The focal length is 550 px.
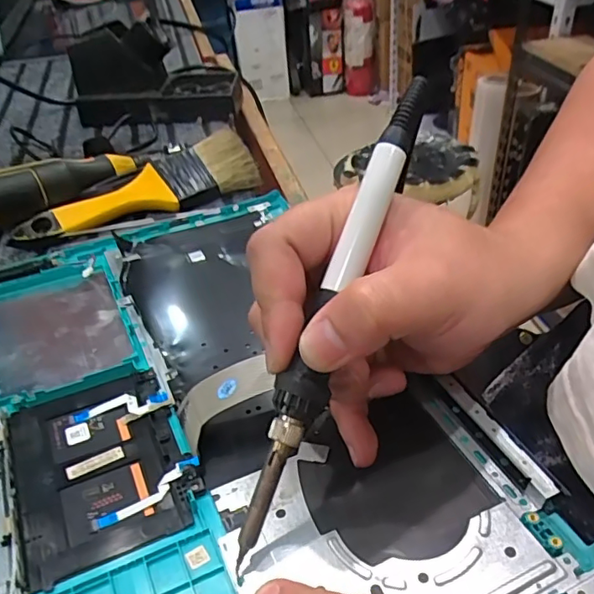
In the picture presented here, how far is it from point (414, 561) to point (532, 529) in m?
0.052

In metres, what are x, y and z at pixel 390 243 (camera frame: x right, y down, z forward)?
(0.038, -0.020, 0.222)

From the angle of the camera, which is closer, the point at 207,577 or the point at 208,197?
the point at 207,577

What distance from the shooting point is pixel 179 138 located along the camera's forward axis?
23.73 inches

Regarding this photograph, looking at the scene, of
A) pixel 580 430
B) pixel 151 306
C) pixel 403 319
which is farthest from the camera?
pixel 151 306

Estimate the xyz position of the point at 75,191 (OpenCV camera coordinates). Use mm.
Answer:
(-174, -78, 467)

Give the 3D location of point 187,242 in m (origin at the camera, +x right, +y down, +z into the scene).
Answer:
(-0.076, -0.035, 0.403)

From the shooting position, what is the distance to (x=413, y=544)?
205mm

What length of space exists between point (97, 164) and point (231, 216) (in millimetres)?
128

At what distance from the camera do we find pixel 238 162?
467 millimetres

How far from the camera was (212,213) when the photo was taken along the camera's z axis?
43.8 cm

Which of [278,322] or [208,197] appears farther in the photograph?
[208,197]

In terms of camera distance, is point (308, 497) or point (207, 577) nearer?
point (207, 577)

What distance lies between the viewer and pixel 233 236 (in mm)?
408

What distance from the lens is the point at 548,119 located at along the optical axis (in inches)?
57.34

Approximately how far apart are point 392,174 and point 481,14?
7.037 ft

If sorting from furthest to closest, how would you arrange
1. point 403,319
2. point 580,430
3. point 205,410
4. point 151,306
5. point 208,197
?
point 208,197 > point 151,306 > point 205,410 > point 580,430 > point 403,319

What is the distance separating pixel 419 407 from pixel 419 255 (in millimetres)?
95

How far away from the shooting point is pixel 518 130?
4.911ft

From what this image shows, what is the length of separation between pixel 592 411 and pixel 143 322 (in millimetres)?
247

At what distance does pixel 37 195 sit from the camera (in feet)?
1.479

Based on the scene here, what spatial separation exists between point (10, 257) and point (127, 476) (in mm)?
242

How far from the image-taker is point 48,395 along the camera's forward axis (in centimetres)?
28.8
